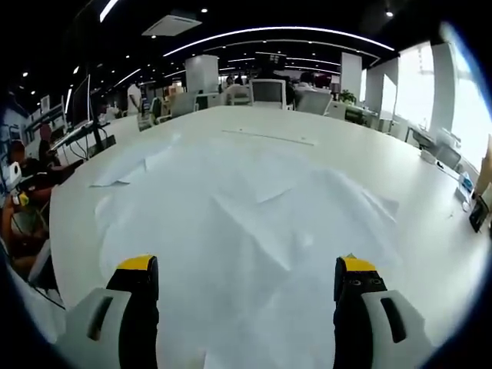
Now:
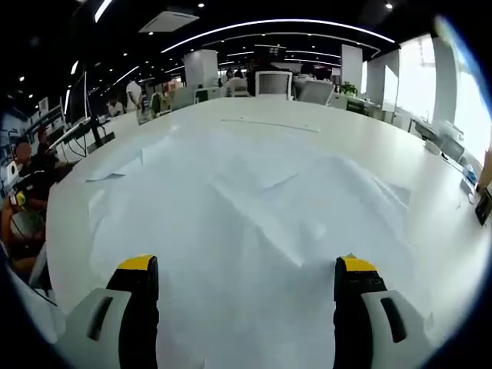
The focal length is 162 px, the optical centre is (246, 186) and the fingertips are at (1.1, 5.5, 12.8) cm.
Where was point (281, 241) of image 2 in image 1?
[275, 251]
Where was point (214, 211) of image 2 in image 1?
[213, 221]
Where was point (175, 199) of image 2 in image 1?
[178, 209]
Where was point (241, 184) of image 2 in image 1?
[238, 196]
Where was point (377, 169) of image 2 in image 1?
[368, 182]
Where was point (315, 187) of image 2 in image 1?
[307, 201]
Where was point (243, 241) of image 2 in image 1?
[240, 249]
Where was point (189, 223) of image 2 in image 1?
[191, 231]
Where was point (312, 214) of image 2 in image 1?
[303, 226]
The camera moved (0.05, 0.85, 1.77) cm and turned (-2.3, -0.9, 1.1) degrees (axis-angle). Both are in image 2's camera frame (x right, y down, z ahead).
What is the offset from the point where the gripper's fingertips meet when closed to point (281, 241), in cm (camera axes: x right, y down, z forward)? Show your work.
Match in image 1: (275, 251)
Lens distortion: small
Corrected for the turn = (275, 251) rotated by (2.3, 0.9, -1.1) degrees = (278, 243)
Shift in x = 278 - 281 = -3 px, too small to triangulate
Depth ≈ 13.2 cm
Right of the camera ≈ 3.0 cm
Down from the camera ≈ 4.7 cm
Offset = (right, down, depth) - fingertips = (3.0, 4.7, 13.2) - (1.1, 5.5, 12.8) = (1.9, -0.8, 0.4) cm
Between the fingers? yes
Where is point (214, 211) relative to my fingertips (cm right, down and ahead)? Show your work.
Match in image 1: (213, 221)
Lens distortion: small
Corrected for the turn = (213, 221) rotated by (2.3, 0.9, -1.1) degrees = (216, 215)
Shift in y = 215 - 211 = 4 px, too small to triangulate
Depth ≈ 16.4 cm
Right of the camera = (x - centre x) · depth / focal length = (214 - 246) · 16.4 / 162 = -3.2 cm
Down from the camera = (y - centre y) · depth / focal length = (211 - 186) · 16.4 / 162 = 2.5 cm
Offset = (right, down, depth) - fingertips = (-3.2, 2.5, 16.4) - (1.1, 5.5, 12.8) = (-4.3, -3.0, 3.6) cm
Between the fingers? no
